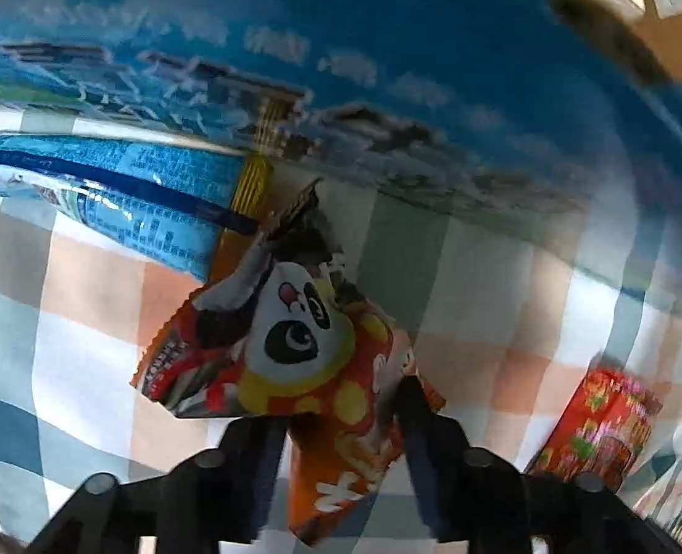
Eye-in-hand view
### how far between the surface at (25, 379) and the surface at (499, 429)
[centimeters] Digits only.
18.0

### Checking: how far is the surface at (499, 429) from my camera right now, in centimeters? Digits only.
13.4

### Please estimate how far the surface at (410, 270) lies from the surface at (21, 304). [centimeters] Digits only.
12.9

### What's the camera depth reading for the surface at (410, 270), in centimeters? Digits only.
11.4

### Report the depth value at the surface at (295, 525). [centimeters] Digits only.
8.4

### The surface at (25, 379) is how far from the camera, in centimeters? Digits only.
9.5

### the depth at the surface at (21, 304), in centimeters? Digits only.
9.2

### Depth of the surface at (28, 410) from the viewer, in centimeters? Digits only.
9.6

